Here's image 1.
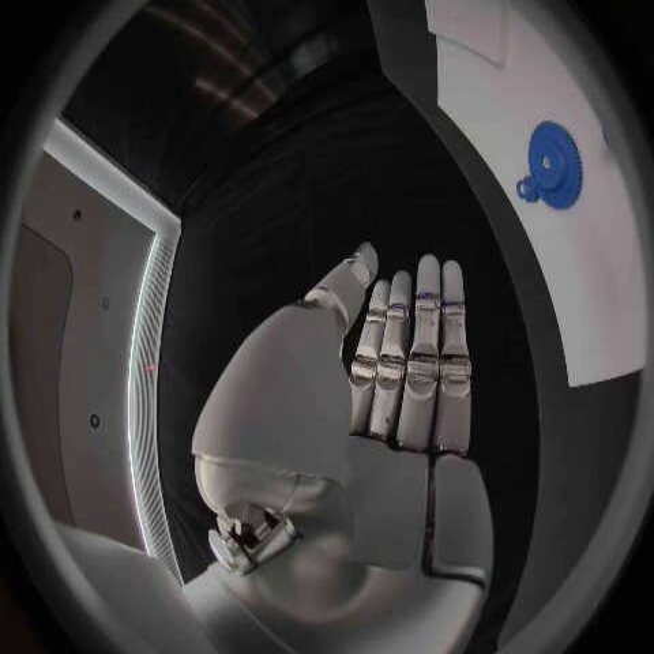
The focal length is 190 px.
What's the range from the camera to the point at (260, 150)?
Approx. 91.5 cm

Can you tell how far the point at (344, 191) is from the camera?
Approx. 62.9 cm

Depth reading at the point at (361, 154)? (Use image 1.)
Approx. 62.4 cm

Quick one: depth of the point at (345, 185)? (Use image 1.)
Approx. 62.9 cm

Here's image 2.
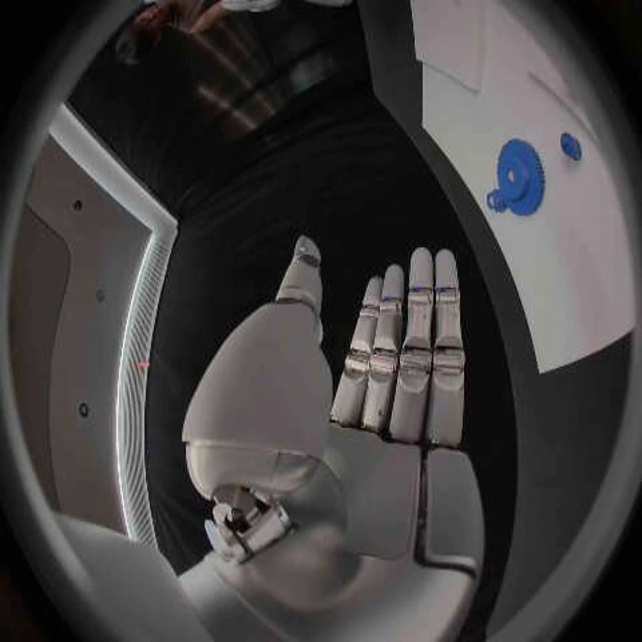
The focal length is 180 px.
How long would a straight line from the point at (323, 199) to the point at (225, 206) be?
Approx. 70.8 cm

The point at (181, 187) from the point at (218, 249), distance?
Approx. 73.5 cm

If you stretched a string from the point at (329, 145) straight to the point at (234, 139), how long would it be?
Approx. 64.7 cm

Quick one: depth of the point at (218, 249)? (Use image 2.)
Approx. 91.1 cm

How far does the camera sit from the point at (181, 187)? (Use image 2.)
Approx. 102.8 cm

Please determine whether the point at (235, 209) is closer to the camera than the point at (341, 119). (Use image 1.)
No

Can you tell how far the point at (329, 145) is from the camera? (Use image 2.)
Approx. 76.4 cm

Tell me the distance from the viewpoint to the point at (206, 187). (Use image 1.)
Approx. 106.0 cm

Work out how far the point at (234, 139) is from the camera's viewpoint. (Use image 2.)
Approx. 87.2 cm

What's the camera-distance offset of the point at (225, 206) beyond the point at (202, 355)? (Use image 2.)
Approx. 18.7 cm

